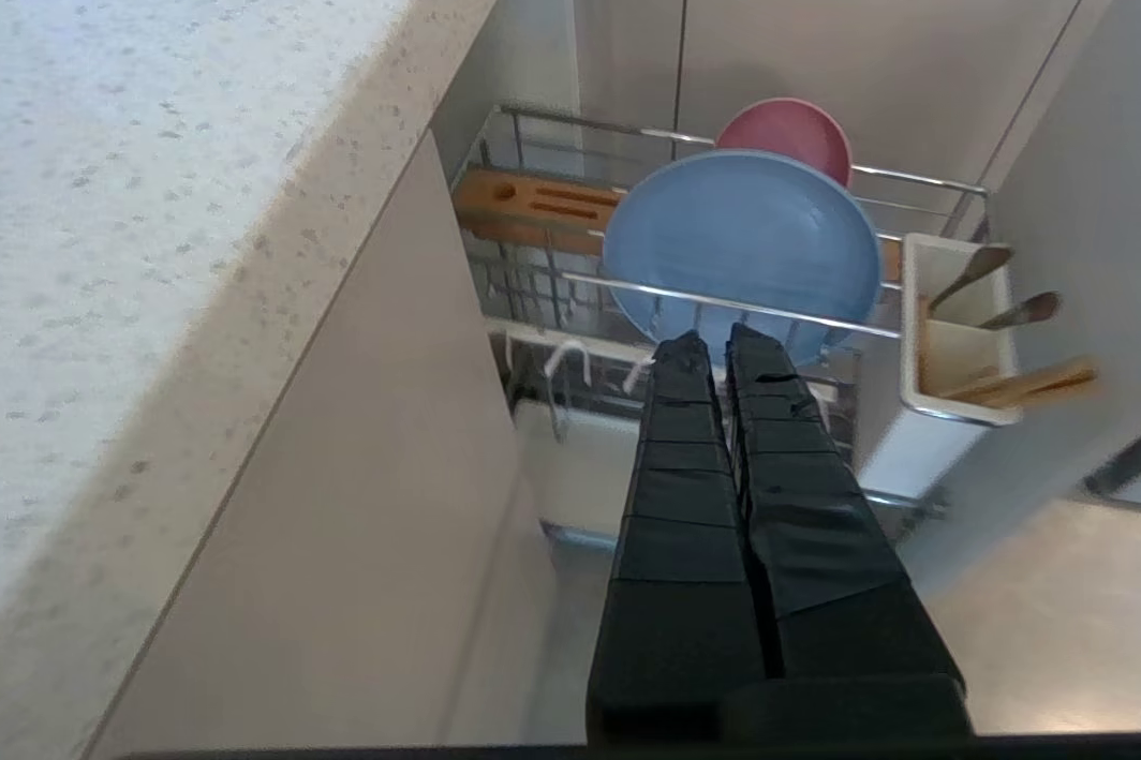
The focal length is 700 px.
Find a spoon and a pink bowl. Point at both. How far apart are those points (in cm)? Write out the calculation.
Spoon: at (991, 257), depth ≈ 52.2 cm
Pink bowl: at (781, 125), depth ≈ 54.9 cm
Offset in the image plane ≈ 18.7 cm
Depth offset = 54.9 - 52.2 = 2.7 cm
Distance = sqrt(offset in the image plane^2 + depth offset^2) = sqrt(18.7^2 + 2.7^2) = 18.9 cm
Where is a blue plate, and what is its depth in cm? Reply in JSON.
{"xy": [738, 227], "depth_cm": 48.1}
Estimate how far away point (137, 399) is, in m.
0.149
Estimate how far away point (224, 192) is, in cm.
17.6
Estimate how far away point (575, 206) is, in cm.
56.4
